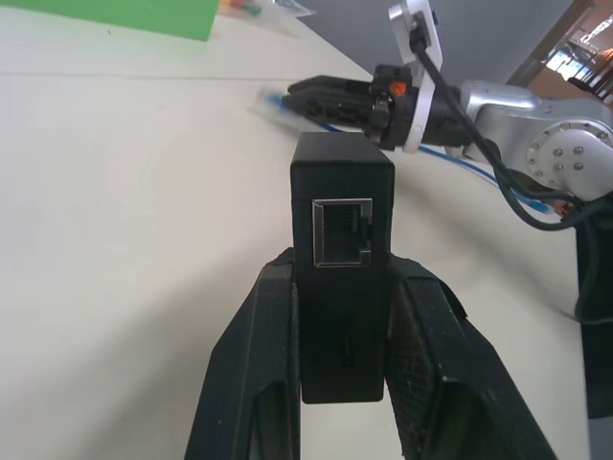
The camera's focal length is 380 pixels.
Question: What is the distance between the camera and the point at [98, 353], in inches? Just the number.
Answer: 6.2

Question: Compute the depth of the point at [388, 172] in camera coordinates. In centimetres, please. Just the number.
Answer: 7.7

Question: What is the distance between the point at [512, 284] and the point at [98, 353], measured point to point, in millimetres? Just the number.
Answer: 338

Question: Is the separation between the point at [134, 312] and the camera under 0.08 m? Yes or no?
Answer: no

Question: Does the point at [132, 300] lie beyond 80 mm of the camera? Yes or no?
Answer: yes

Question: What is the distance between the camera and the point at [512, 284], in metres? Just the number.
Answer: 0.348

